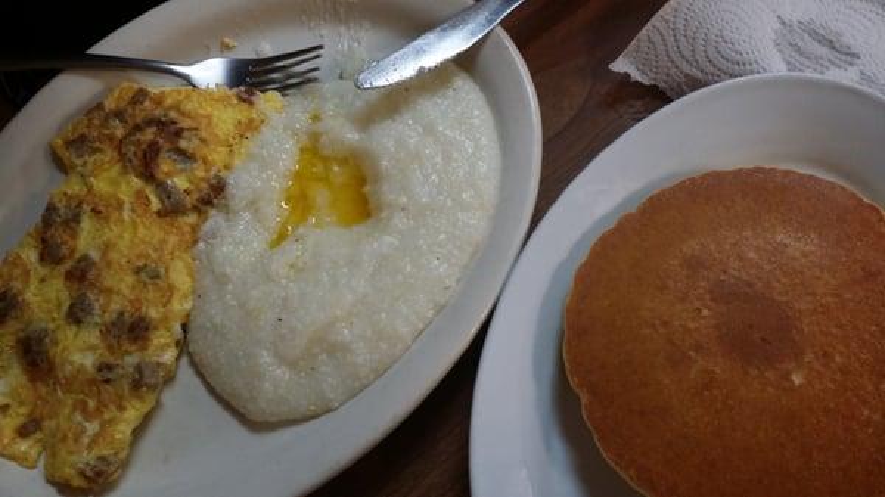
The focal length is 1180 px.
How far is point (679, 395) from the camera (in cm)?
44.8
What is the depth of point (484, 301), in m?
0.490
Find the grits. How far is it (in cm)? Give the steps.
Pixel: (351, 255)
Edge pixels: (224, 397), (466, 75)
Apparent size = √((466 − 224)² + (397 − 75)²) = 403 px
Physical size ≈ 17.6 cm
Distance = focal length × physical size ÷ apparent size = 1180 × 17.6 ÷ 403 = 51.5 cm
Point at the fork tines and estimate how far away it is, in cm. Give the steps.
Pixel: (283, 70)
Edge pixels: (247, 81), (320, 55)
Apparent size = √((320 − 247)² + (81 − 55)²) = 77 px
Physical size ≈ 3.8 cm
Distance = focal length × physical size ÷ apparent size = 1180 × 3.8 ÷ 77 = 58.2 cm
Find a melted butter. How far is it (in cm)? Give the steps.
Pixel: (322, 192)
Edge pixels: (270, 242), (359, 160)
Apparent size = √((359 − 270)² + (242 − 160)²) = 121 px
Physical size ≈ 5.5 cm
Distance = focal length × physical size ÷ apparent size = 1180 × 5.5 ÷ 121 = 53.6 cm
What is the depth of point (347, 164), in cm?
54.5
